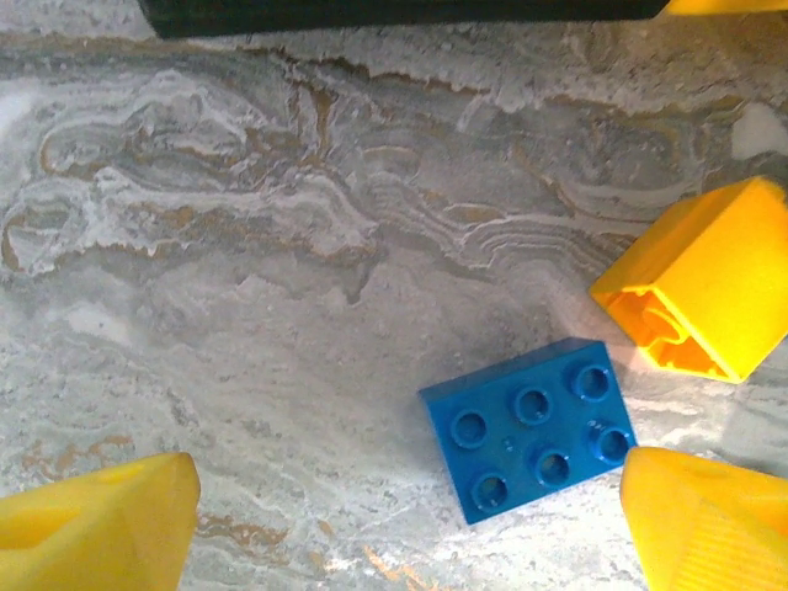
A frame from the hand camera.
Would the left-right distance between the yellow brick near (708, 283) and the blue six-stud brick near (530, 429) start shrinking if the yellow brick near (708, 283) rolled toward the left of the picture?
yes
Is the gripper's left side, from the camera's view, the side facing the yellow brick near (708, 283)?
no
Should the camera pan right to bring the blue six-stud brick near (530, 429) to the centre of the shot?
yes
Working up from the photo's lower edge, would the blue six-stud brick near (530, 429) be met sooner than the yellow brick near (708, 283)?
yes
